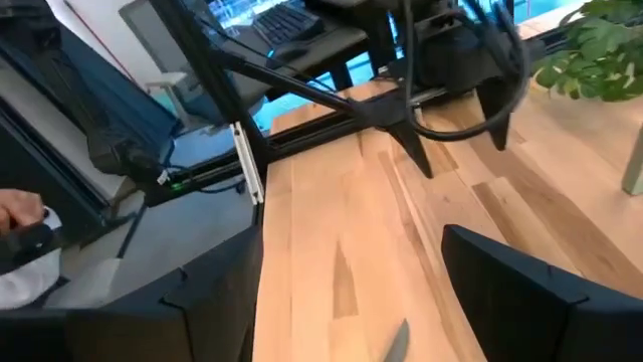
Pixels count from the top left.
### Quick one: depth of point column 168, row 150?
~2993 millimetres

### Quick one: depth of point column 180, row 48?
~502 millimetres

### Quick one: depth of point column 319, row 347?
~356 millimetres

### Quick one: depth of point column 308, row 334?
~371 millimetres

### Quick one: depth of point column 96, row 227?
~2386 millimetres

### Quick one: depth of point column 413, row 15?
~282 millimetres

